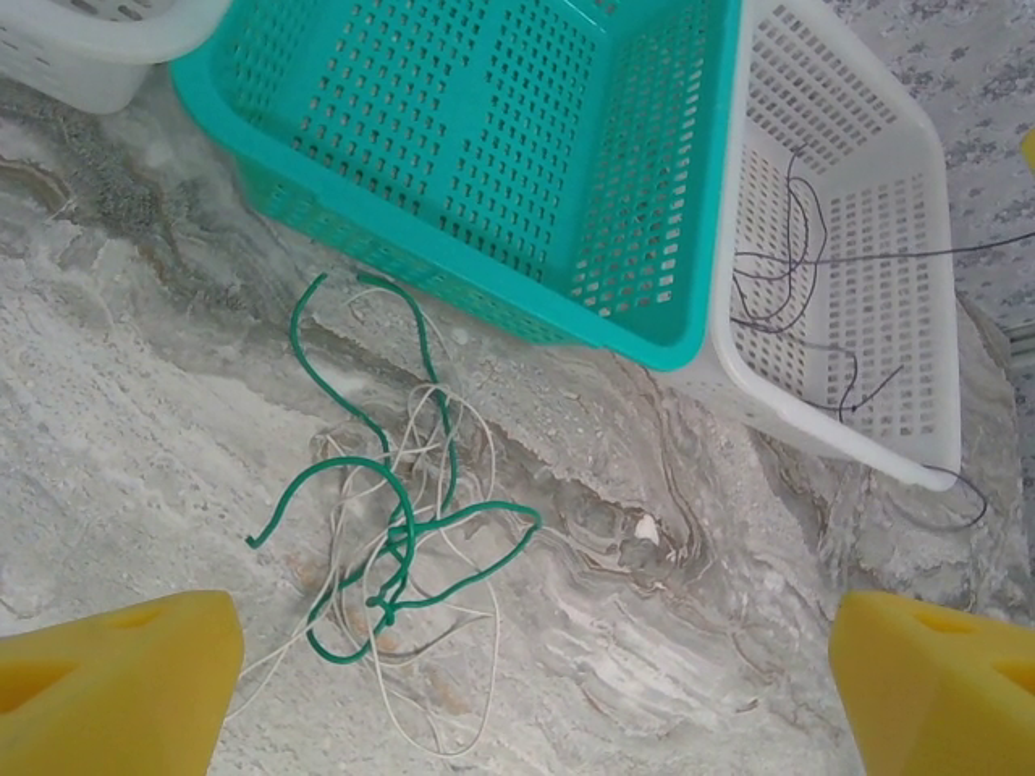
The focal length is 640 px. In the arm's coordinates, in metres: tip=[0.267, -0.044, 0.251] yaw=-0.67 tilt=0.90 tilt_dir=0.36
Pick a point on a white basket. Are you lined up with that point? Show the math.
White basket: pixel (88, 52)
Going straight down, the gripper lands at: (248, 595)
Gap right in the image ≈ -0.086 m
Gap up in the image ≈ 0.167 m
Image right, in the arm's axes = (cos(yaw), sin(yaw)) = (cos(-0.67), sin(-0.67)) = (0.784, -0.621)
Image up, in the arm's axes = (-sin(yaw), cos(yaw)) = (0.621, 0.784)
Move = gap right × image right + gap up × image up = -0.086 × (0.784, -0.621) + 0.167 × (0.621, 0.784) = (0.036, 0.184) m
New position = tip + move = (0.267, -0.044) + (0.036, 0.184) = (0.303, 0.140) m
Distance to move = √(0.036² + 0.184²) = 0.187 m
Lined up (within 0.02 m)? 0.187 ≥ 0.02, so no
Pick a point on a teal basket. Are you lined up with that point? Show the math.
Teal basket: pixel (515, 157)
Going straight down, the gripper lands at: (248, 595)
Gap right in the image ≈ 0.132 m
Gap up in the image ≈ 0.276 m
Image right, in the arm's axes = (cos(yaw), sin(yaw)) = (cos(-0.67), sin(-0.67)) = (0.784, -0.621)
Image up, in the arm's axes = (-sin(yaw), cos(yaw)) = (0.621, 0.784)
Move = gap right × image right + gap up × image up = 0.132 × (0.784, -0.621) + 0.276 × (0.621, 0.784) = (0.275, 0.134) m
New position = tip + move = (0.267, -0.044) + (0.275, 0.134) = (0.542, 0.090) m
Distance to move = √(0.275² + 0.134²) = 0.306 m
Lined up (within 0.02 m)? 0.306 ≥ 0.02, so no
